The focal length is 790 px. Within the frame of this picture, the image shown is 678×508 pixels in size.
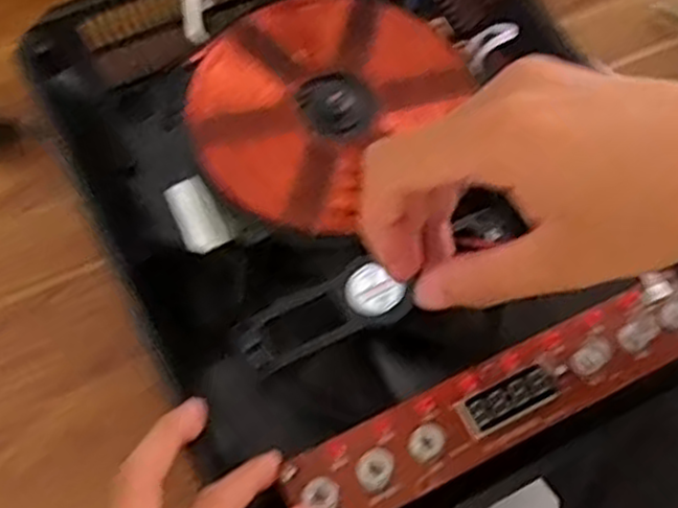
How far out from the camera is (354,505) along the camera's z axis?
0.33 metres

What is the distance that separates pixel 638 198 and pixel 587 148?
2.2 cm

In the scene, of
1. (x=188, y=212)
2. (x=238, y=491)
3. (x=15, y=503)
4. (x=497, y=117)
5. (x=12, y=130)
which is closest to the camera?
(x=497, y=117)

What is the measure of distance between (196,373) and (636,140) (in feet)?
0.81

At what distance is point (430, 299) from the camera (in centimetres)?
27.5

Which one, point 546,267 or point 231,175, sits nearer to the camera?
point 546,267

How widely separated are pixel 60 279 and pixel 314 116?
15.9 centimetres

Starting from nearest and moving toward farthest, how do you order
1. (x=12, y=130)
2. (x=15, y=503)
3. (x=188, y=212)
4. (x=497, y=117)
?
(x=497, y=117) < (x=15, y=503) < (x=188, y=212) < (x=12, y=130)

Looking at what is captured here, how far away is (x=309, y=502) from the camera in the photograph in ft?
1.03

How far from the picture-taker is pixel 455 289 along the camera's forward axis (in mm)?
269

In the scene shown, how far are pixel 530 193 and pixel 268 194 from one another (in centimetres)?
17.7

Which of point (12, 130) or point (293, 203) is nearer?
point (293, 203)

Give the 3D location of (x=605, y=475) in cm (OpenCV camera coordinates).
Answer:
(17.8, 14.8, 51.1)

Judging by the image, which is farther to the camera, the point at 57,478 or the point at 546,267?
the point at 57,478

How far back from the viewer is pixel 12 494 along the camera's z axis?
1.225ft

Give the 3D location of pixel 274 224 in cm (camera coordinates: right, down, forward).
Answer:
(-3.1, -1.4, 38.8)

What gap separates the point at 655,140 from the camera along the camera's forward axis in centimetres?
22.4

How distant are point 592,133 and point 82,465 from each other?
0.943ft

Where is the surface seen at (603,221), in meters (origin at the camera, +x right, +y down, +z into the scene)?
(0.081, -0.010, 0.238)

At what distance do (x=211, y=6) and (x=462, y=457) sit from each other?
0.30 m

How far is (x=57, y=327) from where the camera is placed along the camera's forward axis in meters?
0.41

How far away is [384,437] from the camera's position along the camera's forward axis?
0.34 meters

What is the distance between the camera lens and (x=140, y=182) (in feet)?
1.45
